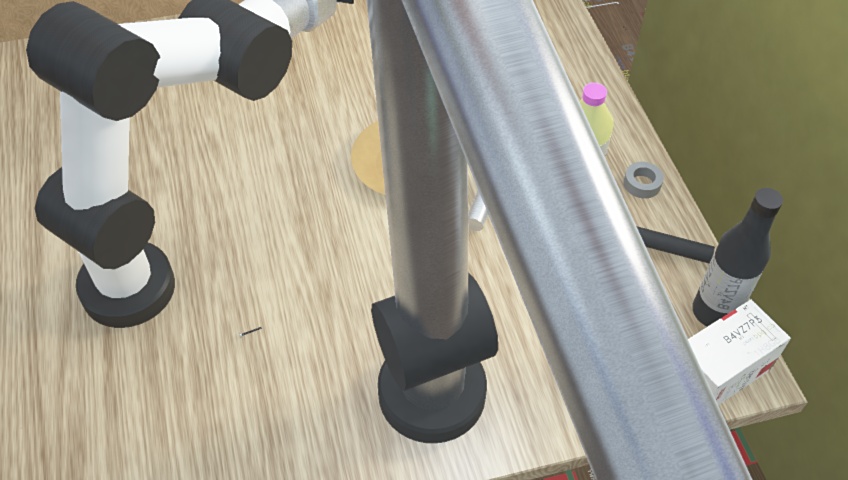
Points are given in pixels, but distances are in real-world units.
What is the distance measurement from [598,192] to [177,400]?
2.493 feet

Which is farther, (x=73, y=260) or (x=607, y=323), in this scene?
(x=73, y=260)

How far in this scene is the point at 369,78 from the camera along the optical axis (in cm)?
146.8

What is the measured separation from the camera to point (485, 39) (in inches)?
21.57

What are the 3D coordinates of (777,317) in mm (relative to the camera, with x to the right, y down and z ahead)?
(609, 134, 1592)

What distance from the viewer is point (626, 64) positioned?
7.999 feet

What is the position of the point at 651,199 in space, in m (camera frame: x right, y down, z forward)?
(0.326, -0.058, 1.322)

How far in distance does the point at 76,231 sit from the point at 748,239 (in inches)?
30.26

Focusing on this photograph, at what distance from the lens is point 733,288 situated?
3.665ft

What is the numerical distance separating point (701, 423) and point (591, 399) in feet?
0.19

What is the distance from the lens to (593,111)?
1.21 meters

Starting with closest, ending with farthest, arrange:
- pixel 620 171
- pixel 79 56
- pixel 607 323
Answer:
pixel 607 323 < pixel 79 56 < pixel 620 171

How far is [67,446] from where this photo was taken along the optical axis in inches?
42.90

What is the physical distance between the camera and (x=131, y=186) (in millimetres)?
1330

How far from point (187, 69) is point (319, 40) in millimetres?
540

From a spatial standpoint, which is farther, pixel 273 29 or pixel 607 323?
pixel 273 29

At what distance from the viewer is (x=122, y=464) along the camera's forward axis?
3.533 ft
